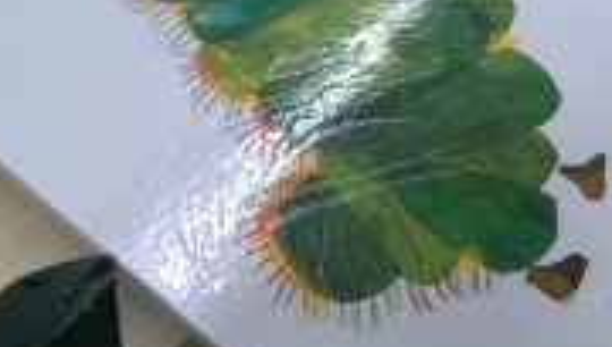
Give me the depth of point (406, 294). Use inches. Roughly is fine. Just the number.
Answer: 3
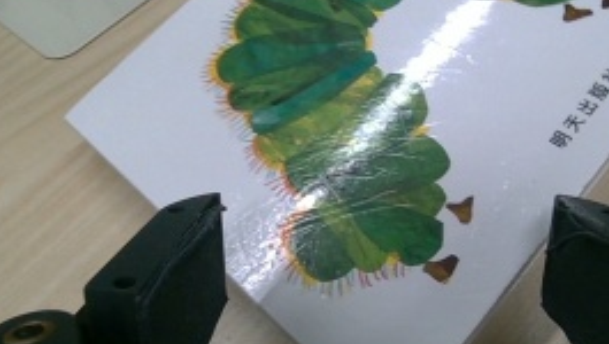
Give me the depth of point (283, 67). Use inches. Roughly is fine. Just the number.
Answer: 6
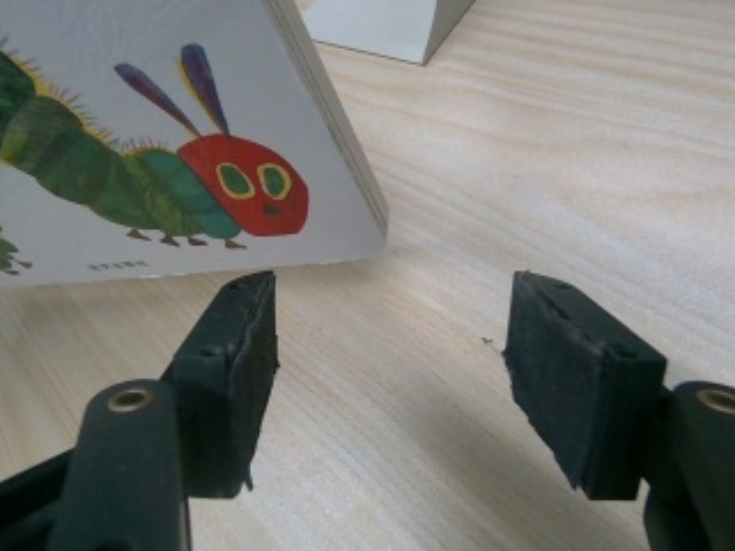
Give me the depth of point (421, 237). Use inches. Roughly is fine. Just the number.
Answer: 7
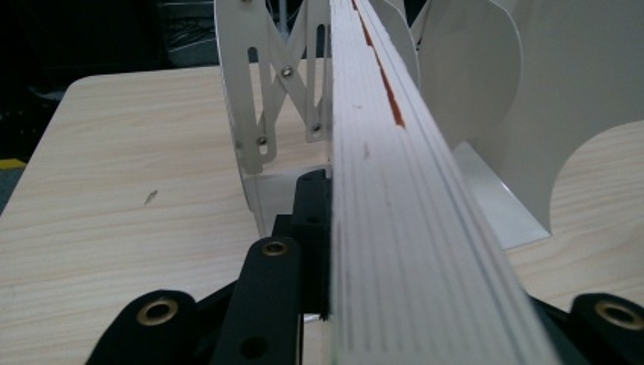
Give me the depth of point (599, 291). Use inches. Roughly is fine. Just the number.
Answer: 9
